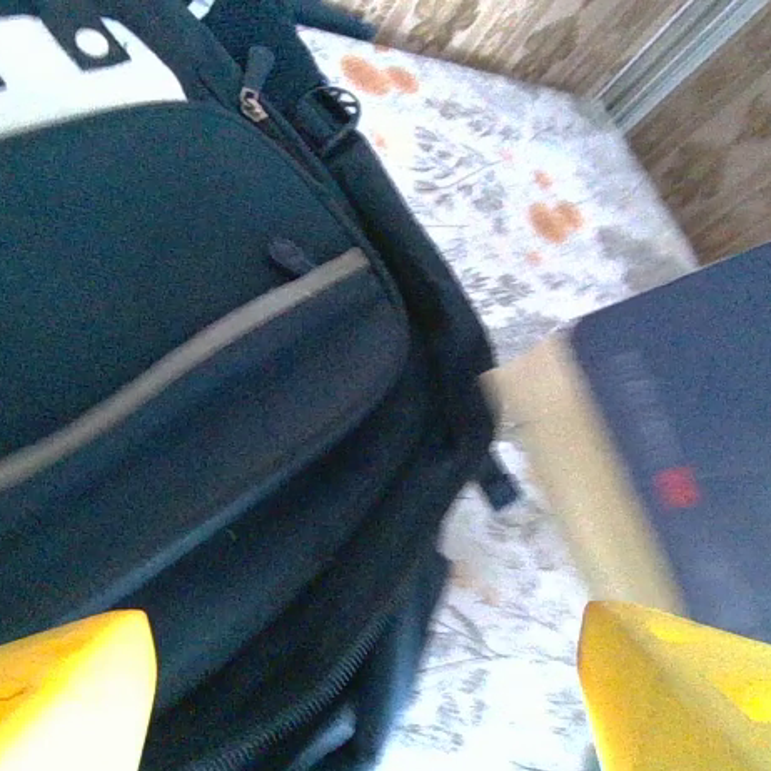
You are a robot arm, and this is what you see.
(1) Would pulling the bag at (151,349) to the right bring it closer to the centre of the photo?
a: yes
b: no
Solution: a
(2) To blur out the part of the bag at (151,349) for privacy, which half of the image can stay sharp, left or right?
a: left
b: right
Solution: b
